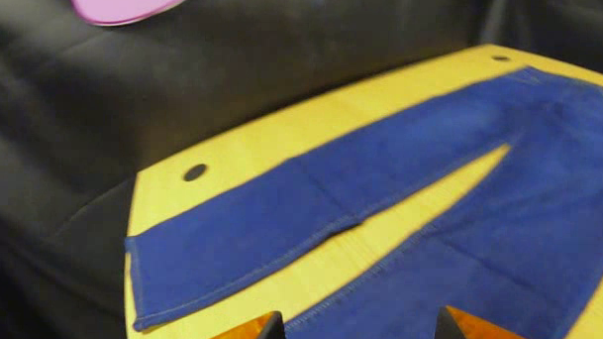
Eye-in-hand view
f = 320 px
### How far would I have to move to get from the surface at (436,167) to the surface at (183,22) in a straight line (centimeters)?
53.2 centimeters

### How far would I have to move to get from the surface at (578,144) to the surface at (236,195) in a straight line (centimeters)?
50.9 centimeters

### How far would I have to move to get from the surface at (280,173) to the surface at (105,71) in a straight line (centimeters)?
42.8 centimeters

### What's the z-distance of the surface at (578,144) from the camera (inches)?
12.4 inches

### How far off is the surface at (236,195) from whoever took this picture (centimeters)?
46.5 centimeters

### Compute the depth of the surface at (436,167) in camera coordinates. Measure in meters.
0.381 meters

